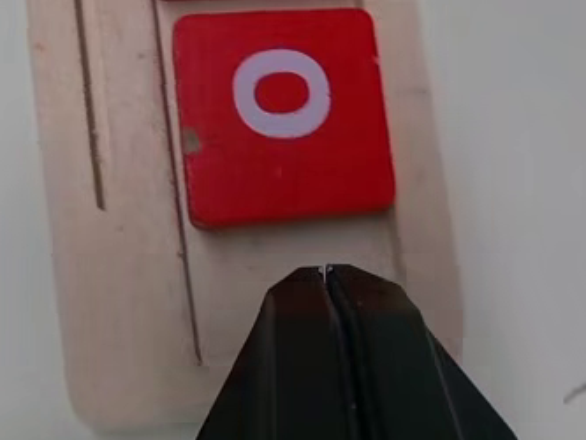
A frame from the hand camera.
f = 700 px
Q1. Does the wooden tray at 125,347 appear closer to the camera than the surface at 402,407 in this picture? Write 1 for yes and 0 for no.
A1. 0

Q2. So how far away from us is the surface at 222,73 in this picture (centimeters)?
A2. About 10.7 cm from the camera.

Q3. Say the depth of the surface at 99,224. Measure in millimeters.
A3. 109 mm from the camera.

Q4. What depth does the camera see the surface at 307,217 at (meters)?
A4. That's 0.109 m.

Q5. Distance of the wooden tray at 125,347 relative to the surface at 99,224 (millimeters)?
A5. My estimate is 20 mm.

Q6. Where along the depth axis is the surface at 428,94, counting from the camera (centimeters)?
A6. 12.8 cm or so.

